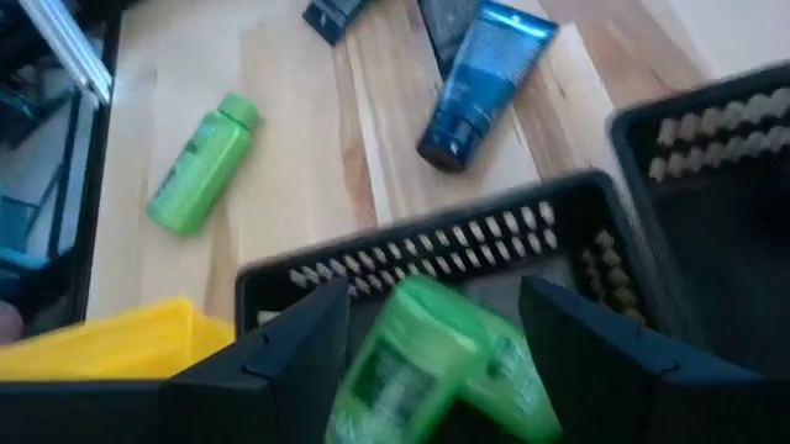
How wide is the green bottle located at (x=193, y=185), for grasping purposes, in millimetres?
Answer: 33
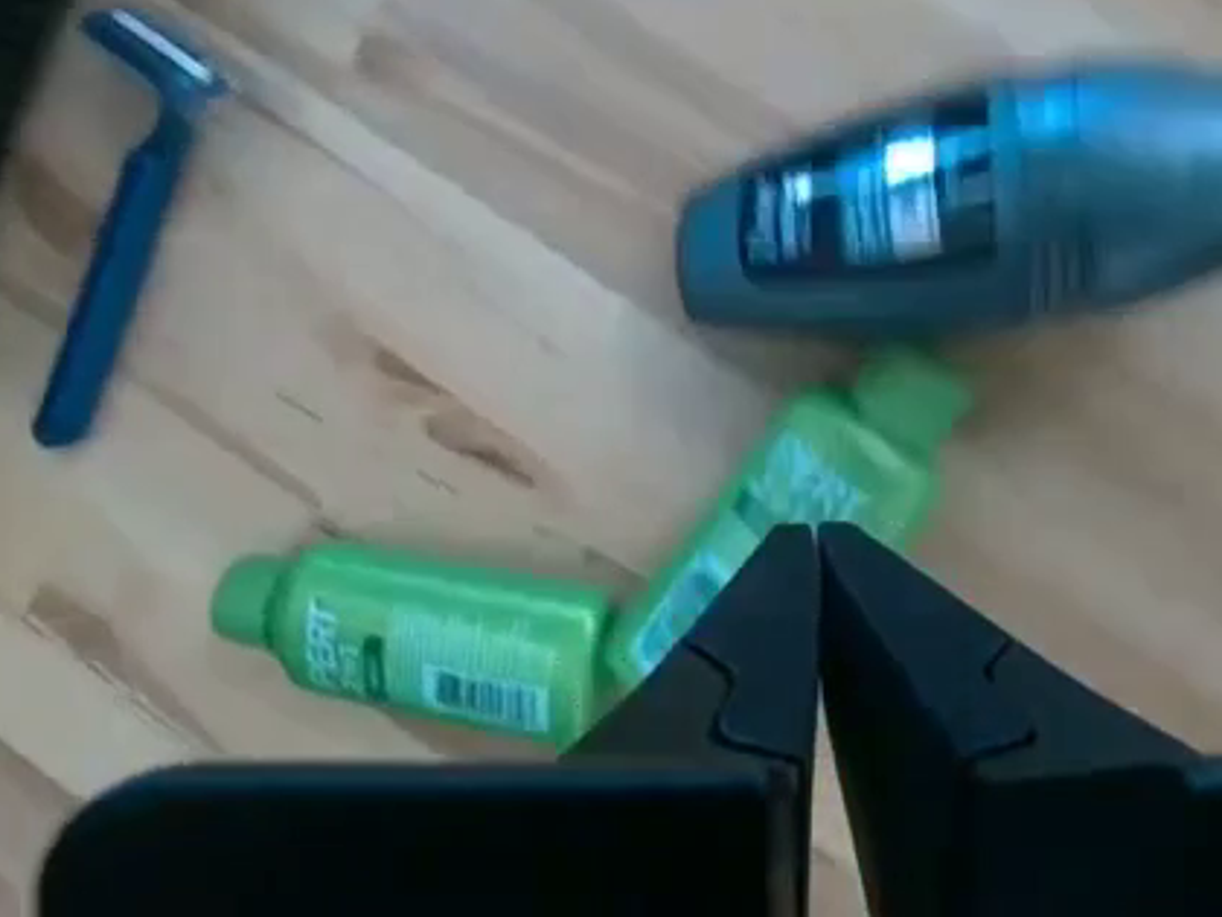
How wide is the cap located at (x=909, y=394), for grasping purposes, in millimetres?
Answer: 21
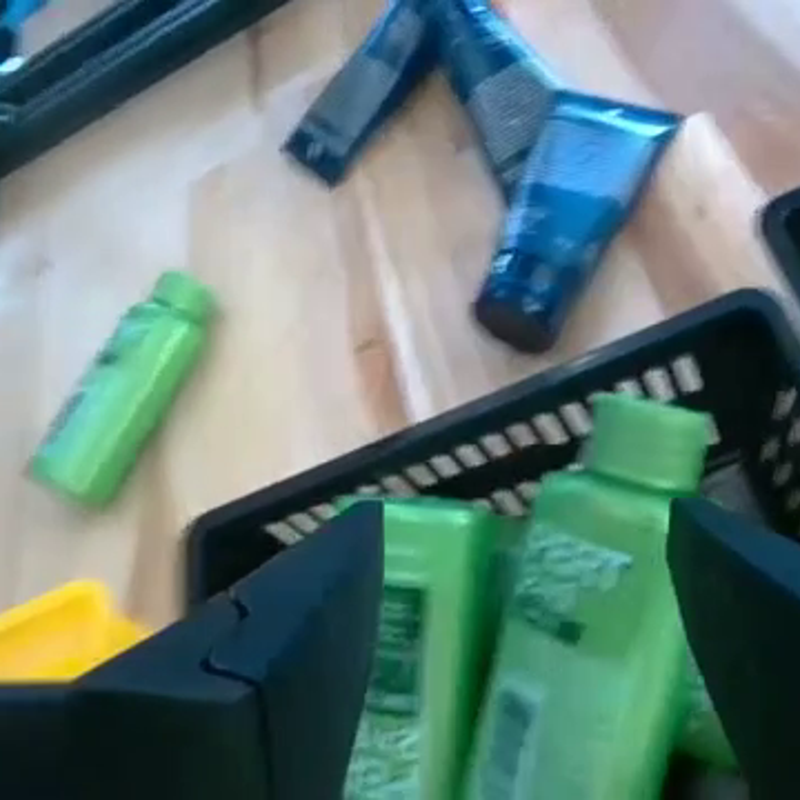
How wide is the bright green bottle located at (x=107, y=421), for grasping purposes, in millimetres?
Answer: 34
